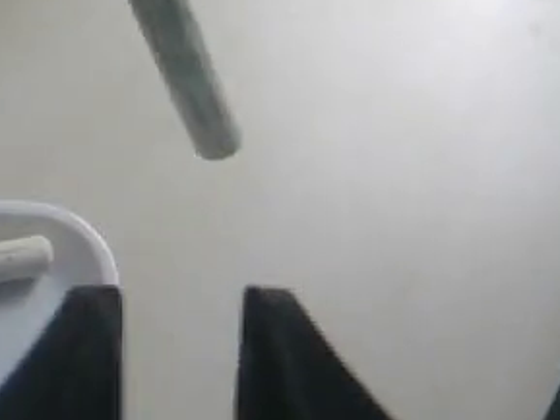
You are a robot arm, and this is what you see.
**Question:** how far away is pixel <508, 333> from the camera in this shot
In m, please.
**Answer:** 0.425 meters

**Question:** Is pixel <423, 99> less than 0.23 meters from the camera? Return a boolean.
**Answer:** false

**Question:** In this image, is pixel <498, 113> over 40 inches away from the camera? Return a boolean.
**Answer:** false

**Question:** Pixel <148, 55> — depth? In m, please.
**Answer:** 0.422 meters

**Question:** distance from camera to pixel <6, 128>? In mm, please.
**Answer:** 378 millimeters

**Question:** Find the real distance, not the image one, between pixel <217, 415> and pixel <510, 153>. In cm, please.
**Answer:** 20.5 centimeters

